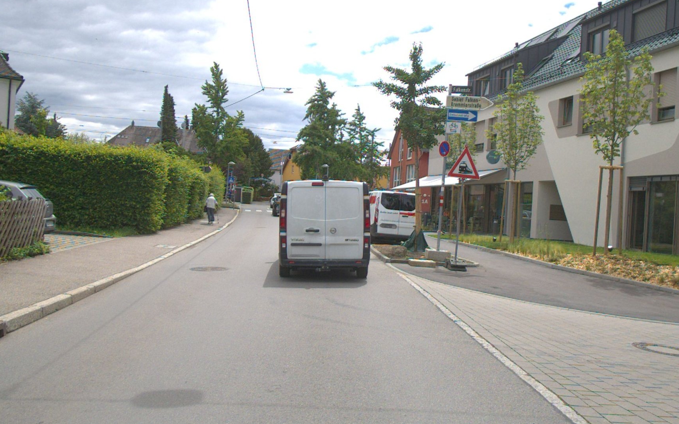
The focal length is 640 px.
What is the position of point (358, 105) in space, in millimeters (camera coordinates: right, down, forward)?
(2236, -12130, 75789)

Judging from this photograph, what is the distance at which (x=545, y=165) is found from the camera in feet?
97.7

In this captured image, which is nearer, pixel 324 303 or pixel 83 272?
pixel 324 303

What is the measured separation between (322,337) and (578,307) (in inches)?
235

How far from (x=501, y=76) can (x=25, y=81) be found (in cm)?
3035

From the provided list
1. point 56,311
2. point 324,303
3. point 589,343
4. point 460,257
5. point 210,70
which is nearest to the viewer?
point 589,343

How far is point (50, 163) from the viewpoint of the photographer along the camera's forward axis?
19.9m

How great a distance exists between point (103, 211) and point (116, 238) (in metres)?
1.75

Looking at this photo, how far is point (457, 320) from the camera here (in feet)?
28.8

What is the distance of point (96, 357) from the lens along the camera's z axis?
655cm

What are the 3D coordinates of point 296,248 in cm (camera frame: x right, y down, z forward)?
(-82, 68, 1226)

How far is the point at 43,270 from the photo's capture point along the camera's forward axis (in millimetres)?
11780

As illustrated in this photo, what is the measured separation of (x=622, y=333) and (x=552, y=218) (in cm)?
2236

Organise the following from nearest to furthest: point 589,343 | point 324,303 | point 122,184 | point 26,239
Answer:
point 589,343 → point 324,303 → point 26,239 → point 122,184

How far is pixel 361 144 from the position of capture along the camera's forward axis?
245 feet

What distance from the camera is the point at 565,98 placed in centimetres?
2853

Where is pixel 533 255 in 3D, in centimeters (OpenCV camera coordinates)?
(590, 127, 1935)

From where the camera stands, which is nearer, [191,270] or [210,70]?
[191,270]

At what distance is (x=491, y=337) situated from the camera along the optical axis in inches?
303

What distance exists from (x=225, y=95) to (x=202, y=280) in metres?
53.8

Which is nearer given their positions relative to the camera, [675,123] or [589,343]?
[589,343]

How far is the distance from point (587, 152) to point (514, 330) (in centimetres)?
2035

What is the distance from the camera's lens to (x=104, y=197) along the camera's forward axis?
2064 centimetres
